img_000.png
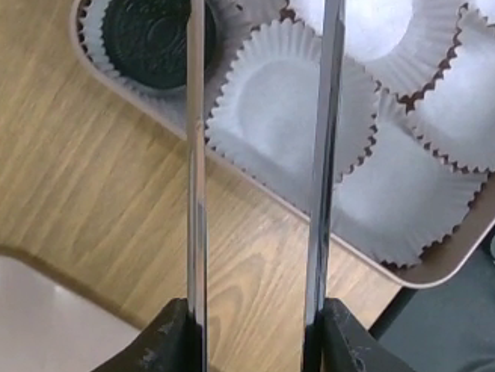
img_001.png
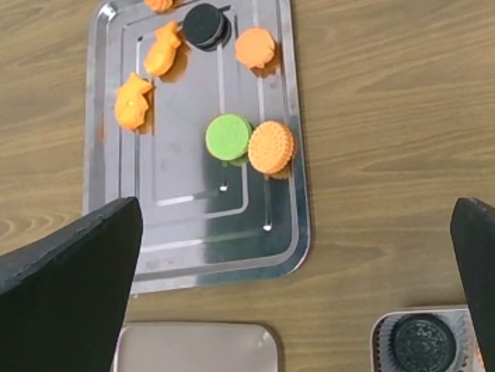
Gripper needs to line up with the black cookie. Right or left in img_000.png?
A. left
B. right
A. left
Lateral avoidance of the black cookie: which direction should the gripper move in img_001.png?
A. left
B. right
A. left
